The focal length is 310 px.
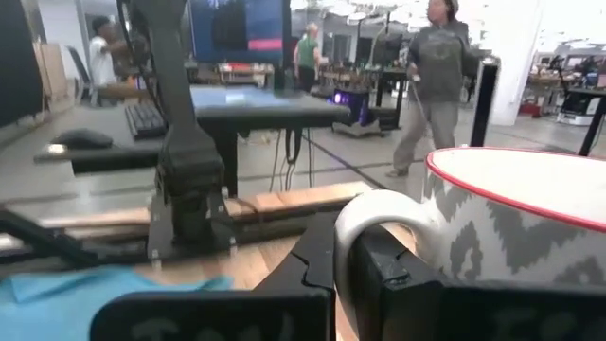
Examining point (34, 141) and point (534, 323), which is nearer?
point (534, 323)

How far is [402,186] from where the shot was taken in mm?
3024

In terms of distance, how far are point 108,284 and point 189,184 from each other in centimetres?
15.5

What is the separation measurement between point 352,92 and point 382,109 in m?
0.547

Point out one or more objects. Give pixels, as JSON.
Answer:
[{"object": "white mug", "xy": [511, 223]}]

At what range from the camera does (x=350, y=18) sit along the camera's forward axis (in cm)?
481.8

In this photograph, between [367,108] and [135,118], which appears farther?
[367,108]

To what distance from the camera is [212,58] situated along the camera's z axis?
99.1cm

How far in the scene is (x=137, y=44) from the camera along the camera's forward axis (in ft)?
1.483

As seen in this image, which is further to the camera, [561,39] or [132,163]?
[561,39]

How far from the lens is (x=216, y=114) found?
2.541 feet

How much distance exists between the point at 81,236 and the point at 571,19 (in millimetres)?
6372

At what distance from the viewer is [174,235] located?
467 mm

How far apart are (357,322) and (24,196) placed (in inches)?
122.49

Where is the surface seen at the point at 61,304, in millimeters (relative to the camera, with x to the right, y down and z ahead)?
(-271, 147, 339)

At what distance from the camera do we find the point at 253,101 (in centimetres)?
91.3

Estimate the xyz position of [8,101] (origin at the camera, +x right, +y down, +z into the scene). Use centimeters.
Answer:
(-361.6, -85.9, 372.1)

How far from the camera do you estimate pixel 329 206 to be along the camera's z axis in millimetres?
614
